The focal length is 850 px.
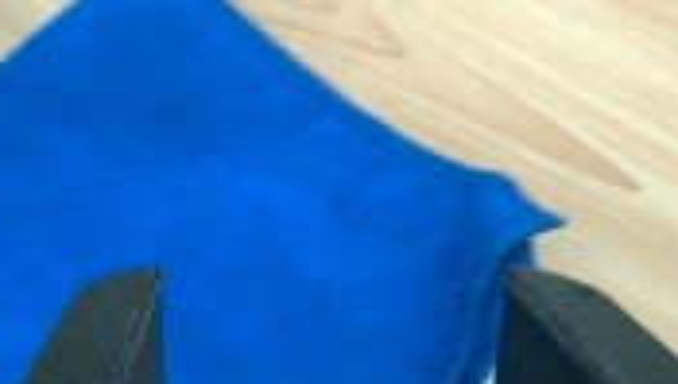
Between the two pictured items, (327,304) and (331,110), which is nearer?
(327,304)

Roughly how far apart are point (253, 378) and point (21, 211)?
0.232ft

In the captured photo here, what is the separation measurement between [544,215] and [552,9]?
8.9 cm

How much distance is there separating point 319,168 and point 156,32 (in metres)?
0.062

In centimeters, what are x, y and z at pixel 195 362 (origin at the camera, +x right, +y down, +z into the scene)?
(-3.1, 3.7, 17.8)

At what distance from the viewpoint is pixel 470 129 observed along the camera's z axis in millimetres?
230

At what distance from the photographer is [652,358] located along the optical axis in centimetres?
8.1

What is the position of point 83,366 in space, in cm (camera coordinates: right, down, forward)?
(-2.4, 1.6, 7.7)

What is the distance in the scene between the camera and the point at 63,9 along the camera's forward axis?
24.2 centimetres

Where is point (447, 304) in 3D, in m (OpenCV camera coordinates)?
(0.024, 0.025, 0.188)

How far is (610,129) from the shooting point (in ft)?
0.768

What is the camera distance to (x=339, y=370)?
17.8 cm

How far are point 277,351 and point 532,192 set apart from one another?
0.081m

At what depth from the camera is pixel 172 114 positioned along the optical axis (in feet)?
0.717

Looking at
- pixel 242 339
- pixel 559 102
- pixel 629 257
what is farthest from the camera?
pixel 559 102

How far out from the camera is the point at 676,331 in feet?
0.653

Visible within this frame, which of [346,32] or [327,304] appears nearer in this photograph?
[327,304]

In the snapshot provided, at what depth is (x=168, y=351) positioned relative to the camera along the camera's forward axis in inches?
7.04

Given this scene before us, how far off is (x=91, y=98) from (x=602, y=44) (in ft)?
0.474

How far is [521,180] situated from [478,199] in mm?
28

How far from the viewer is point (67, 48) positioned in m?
0.226

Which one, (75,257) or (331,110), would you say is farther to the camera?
(331,110)

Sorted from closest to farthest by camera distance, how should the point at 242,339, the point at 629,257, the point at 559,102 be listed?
the point at 242,339
the point at 629,257
the point at 559,102
